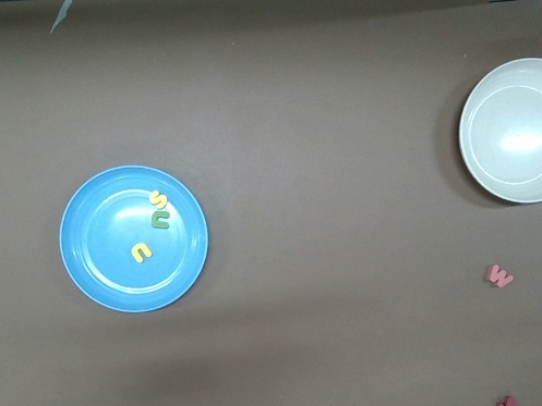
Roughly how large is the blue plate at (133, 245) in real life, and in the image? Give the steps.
Real size ~ 19.8 cm
Opposite edges: (60, 238), (207, 238)
Size in pixels = 207 - 60 = 147 px
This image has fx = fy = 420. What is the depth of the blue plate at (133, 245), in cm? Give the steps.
Depth = focal length * real size / size in pixels = 420 * 19.8 / 147 = 56.6 cm
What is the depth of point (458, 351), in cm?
61.9
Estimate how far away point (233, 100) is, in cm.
58.5
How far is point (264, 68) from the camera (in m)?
0.58
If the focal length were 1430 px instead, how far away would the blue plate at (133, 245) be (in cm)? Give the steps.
Depth = focal length * real size / size in pixels = 1430 * 19.8 / 147 = 192.6 cm
